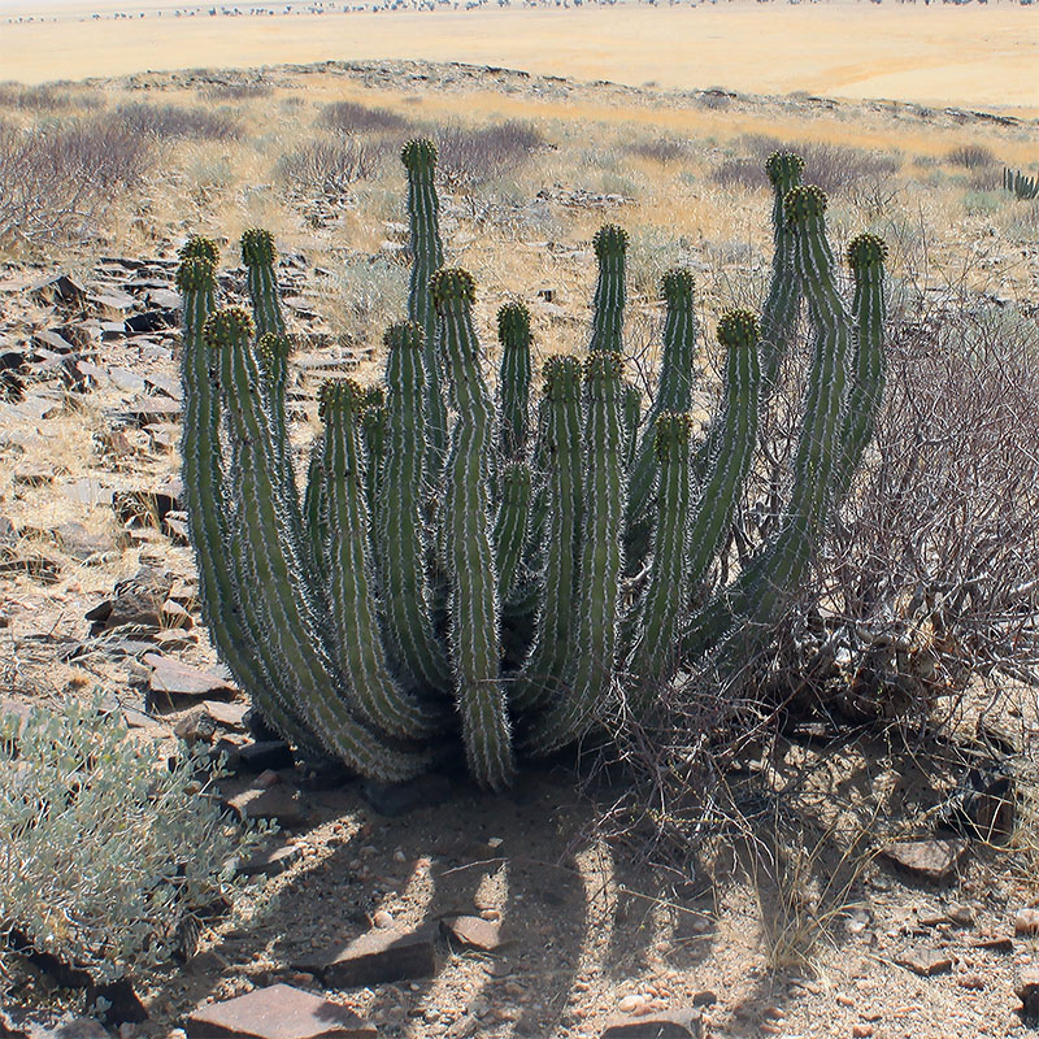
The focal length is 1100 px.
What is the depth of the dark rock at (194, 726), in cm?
429.3
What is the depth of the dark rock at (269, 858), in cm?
362.1
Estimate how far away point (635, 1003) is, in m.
3.010
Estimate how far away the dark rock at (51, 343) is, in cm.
867.2
